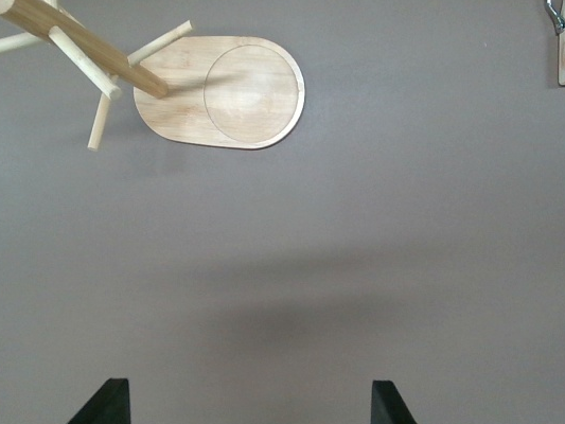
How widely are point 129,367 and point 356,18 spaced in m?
0.563

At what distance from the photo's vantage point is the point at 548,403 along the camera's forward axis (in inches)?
21.89

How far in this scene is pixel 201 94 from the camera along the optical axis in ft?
1.731

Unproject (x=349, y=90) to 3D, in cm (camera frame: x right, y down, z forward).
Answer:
(8.4, -15.3, 52.7)

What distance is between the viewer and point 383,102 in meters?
0.527

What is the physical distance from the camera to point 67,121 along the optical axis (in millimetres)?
549

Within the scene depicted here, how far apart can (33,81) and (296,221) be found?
0.395m

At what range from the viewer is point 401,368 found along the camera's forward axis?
561mm

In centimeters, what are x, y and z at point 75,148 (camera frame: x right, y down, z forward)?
(-27.8, -8.5, 55.2)

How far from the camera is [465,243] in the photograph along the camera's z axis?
1.769 ft

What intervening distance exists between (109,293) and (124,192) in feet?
0.475

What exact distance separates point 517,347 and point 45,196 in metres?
0.679

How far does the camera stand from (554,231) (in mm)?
532

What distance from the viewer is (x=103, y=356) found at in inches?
22.83

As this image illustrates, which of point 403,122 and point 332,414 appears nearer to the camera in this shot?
point 403,122

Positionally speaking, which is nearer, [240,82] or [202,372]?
[240,82]

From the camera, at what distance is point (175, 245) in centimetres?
55.8

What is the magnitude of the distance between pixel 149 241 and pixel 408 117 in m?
0.378

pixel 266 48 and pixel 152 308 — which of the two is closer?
pixel 266 48

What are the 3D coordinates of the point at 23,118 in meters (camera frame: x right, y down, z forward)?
(-0.348, -0.126, 0.551)

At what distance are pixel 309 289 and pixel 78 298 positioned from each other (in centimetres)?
32.6
